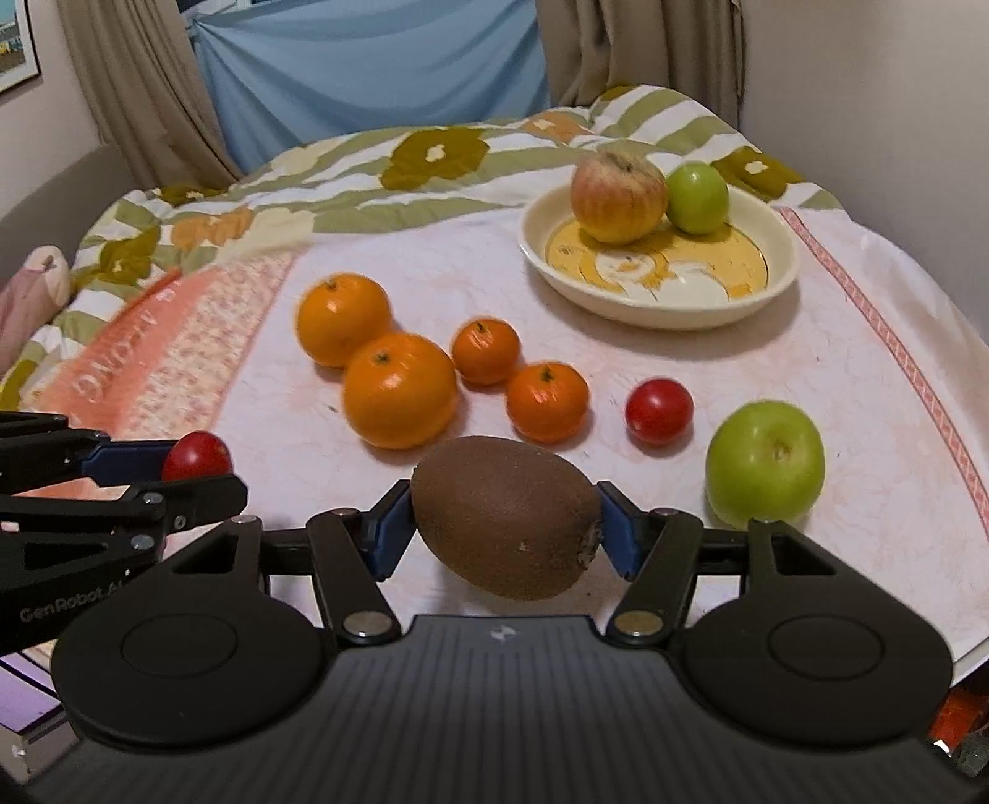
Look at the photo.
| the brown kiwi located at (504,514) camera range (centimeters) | 11 |
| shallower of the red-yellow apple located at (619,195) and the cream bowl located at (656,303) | cream bowl |
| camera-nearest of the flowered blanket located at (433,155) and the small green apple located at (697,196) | small green apple |
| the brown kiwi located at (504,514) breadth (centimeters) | 5 |
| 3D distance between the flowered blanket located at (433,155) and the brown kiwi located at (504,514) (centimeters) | 98 |
